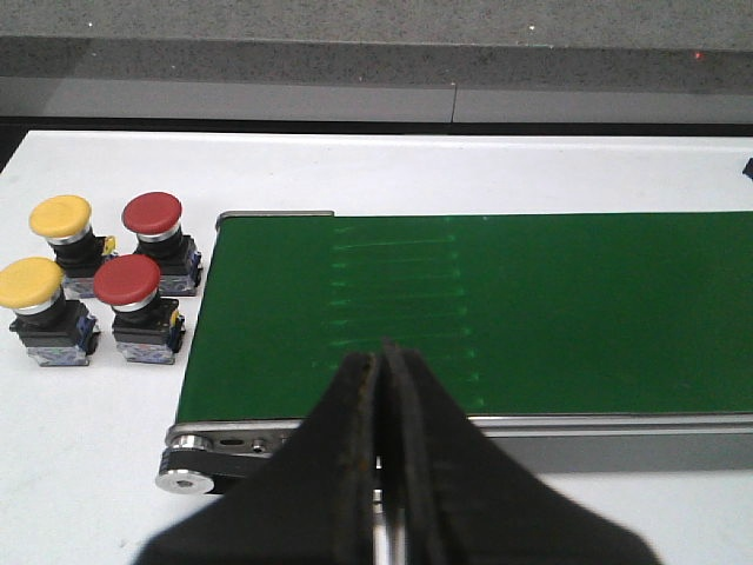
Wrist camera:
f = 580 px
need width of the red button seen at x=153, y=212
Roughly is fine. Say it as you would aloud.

Thirty-seven millimetres

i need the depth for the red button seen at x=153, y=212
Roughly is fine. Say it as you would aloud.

Three hundred eighty-three millimetres

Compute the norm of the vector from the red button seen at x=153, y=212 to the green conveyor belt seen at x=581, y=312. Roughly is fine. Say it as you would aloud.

Two hundred seventy-eight millimetres

